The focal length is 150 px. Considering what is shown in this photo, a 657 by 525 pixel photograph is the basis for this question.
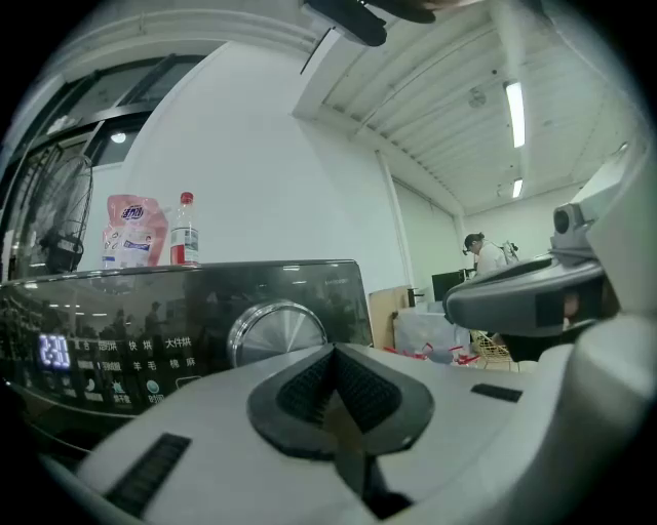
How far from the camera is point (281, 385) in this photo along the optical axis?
5.9 cm

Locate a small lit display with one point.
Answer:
(53, 351)

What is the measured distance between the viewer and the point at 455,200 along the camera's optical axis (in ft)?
10.468

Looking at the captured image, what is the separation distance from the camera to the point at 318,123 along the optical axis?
119.0cm

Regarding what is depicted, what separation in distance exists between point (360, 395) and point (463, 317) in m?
0.081

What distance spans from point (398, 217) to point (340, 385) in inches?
68.17

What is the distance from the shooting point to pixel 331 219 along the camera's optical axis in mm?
1088

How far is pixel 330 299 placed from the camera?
13.1 centimetres

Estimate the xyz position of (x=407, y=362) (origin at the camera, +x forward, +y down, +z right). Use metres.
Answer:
(0.072, 0.054, 0.042)

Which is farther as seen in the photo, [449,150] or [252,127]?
[449,150]

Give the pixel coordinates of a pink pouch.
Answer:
(132,231)

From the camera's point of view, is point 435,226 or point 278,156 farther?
point 435,226

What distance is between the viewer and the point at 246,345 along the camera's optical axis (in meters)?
0.092

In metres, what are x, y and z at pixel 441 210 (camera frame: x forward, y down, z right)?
(3.040, -1.239, 2.580)

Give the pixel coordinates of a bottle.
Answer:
(185, 231)

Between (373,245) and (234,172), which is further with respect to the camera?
(373,245)

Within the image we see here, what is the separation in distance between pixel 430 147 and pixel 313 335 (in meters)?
2.784

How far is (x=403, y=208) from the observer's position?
201.2 cm

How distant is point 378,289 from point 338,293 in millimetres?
1189

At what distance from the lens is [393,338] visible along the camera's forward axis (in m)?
1.258
